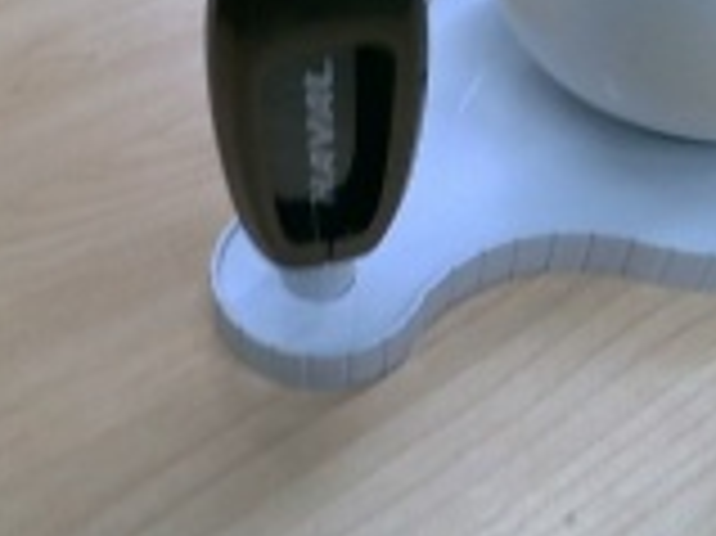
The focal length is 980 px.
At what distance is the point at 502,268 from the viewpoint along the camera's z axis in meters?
0.284

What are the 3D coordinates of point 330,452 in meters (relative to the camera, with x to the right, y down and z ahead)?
(-0.008, 0.046, 0.250)

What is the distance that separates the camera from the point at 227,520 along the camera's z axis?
23.6cm

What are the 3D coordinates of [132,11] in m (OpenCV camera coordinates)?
(-0.085, -0.097, 0.357)

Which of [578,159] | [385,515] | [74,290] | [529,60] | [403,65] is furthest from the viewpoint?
[529,60]

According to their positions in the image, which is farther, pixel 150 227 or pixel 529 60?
pixel 529 60

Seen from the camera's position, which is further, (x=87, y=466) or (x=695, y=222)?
(x=695, y=222)

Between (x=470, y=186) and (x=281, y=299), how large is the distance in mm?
68

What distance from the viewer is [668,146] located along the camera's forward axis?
304mm

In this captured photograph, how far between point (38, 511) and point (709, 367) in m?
0.176

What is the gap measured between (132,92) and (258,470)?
0.488 ft

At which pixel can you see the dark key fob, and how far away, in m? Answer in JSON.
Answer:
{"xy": [317, 87], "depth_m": 0.186}

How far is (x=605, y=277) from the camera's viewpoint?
28.9 centimetres

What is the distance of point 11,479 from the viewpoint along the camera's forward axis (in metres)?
0.239

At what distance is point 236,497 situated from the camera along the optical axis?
0.789 ft

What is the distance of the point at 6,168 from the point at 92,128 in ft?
0.105

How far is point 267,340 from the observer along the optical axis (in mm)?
253

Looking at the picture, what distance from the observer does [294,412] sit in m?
0.256
